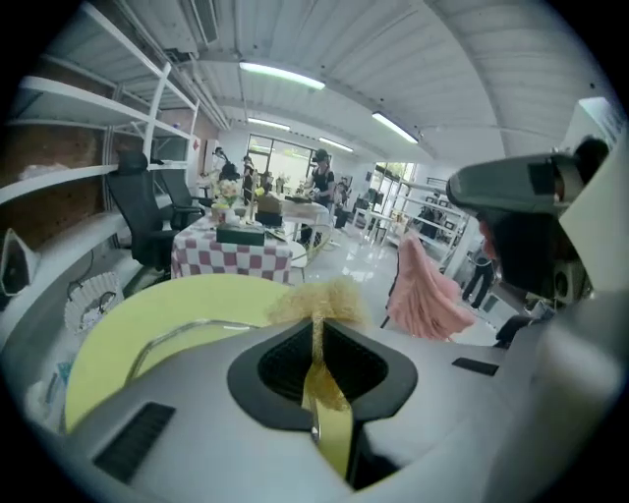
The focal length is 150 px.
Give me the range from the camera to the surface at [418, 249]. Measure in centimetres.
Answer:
80.6 centimetres
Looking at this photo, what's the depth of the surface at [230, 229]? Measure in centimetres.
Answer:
70.1 centimetres
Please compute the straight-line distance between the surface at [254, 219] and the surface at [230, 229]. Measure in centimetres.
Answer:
40.6 centimetres
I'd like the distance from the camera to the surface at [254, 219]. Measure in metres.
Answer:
1.087 metres
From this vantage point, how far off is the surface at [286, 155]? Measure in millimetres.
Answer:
5111 millimetres
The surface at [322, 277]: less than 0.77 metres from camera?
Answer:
no
